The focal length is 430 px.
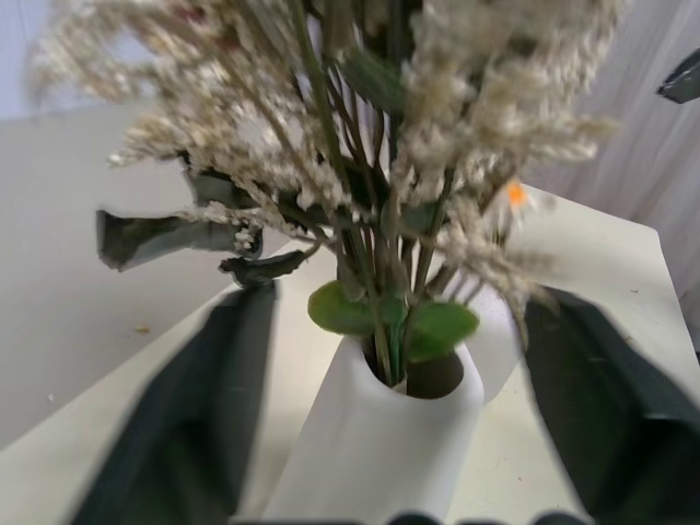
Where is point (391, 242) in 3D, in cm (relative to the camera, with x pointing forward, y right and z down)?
(9.3, 0.8, -0.5)

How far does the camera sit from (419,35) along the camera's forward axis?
0.207 feet

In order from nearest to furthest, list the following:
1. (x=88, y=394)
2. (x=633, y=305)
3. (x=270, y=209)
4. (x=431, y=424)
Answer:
(x=270, y=209) < (x=431, y=424) < (x=88, y=394) < (x=633, y=305)

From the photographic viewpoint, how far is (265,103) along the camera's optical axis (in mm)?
74

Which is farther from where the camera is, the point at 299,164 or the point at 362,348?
the point at 362,348

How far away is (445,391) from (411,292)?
0.119 feet

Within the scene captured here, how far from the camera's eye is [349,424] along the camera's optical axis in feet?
0.400

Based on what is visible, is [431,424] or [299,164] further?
[431,424]

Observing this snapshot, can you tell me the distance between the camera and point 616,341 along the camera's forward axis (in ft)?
0.238

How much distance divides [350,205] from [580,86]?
0.140ft

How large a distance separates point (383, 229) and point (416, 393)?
0.059 meters

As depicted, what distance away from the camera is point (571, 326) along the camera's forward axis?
0.078 metres

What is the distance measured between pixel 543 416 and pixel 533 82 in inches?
2.59

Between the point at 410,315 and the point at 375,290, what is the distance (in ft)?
0.044

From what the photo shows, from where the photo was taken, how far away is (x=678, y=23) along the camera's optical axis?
3.052 ft

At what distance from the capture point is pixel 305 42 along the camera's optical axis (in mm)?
67

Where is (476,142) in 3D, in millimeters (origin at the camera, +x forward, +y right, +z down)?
(69, 20, -20)

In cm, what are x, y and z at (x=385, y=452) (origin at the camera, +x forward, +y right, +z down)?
(11.9, 0.9, 5.2)

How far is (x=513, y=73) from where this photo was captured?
0.064m

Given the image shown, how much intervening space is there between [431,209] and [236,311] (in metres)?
0.044

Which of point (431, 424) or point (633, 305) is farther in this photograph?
point (633, 305)

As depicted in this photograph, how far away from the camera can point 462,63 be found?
0.064 m

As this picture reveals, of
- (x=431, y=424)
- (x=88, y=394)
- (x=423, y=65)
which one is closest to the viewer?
(x=423, y=65)
